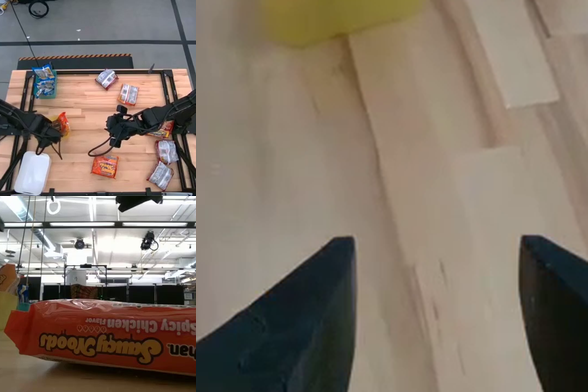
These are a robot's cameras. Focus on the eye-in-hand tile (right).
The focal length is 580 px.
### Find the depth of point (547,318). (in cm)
It's 9.2 centimeters away.

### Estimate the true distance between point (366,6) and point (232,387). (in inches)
Around 13.3 inches.

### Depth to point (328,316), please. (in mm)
79 millimeters.

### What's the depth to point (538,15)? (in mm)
I'd say 417 millimeters.

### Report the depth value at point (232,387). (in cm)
5.7 centimeters or so.

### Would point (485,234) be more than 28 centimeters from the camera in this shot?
Yes.

